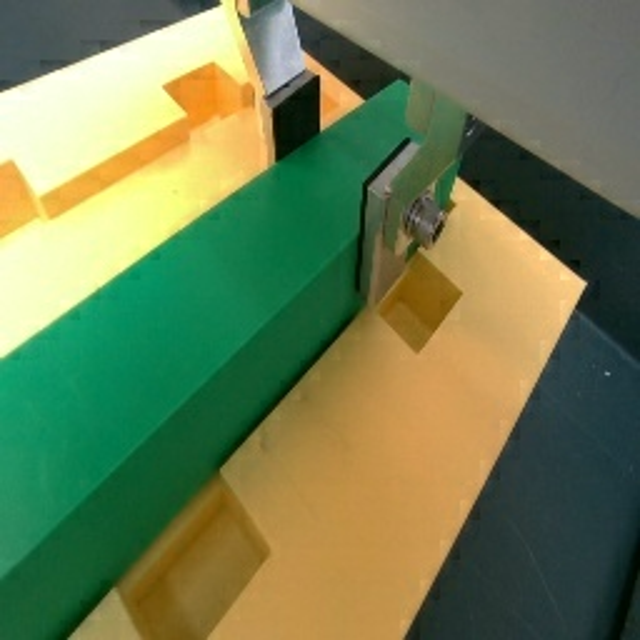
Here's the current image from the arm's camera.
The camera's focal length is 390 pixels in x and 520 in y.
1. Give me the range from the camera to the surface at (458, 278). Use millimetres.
159
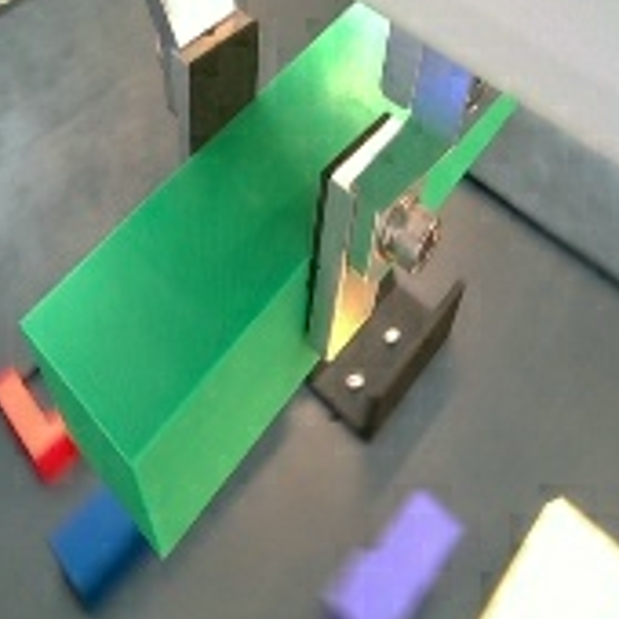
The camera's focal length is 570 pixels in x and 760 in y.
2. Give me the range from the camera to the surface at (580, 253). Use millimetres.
572
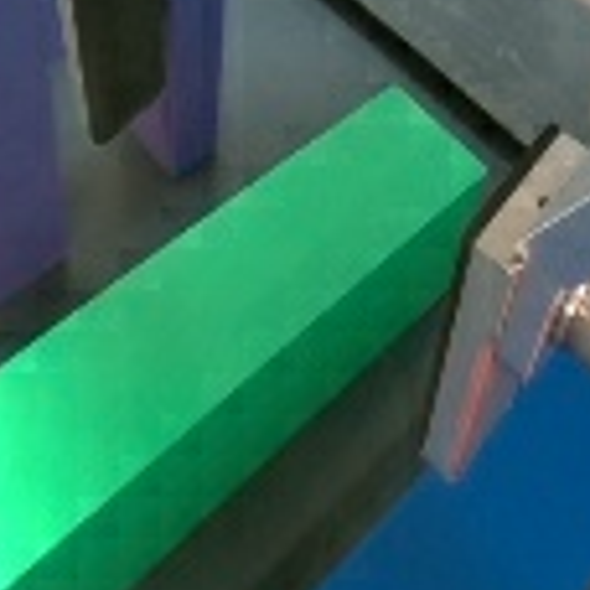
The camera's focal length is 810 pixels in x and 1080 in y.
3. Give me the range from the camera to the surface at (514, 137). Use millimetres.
298
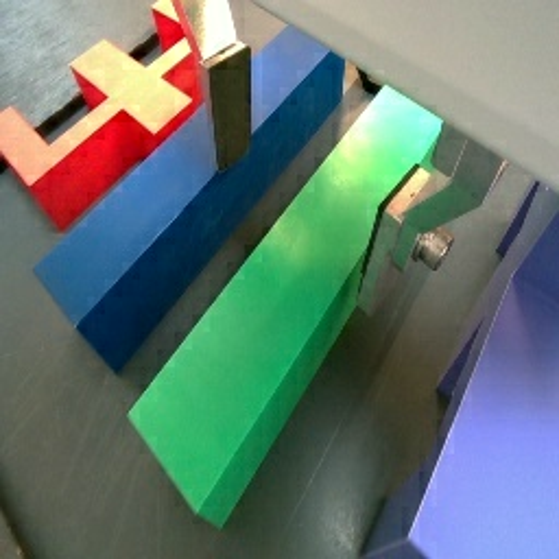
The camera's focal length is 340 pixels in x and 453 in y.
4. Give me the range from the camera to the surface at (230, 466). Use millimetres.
113
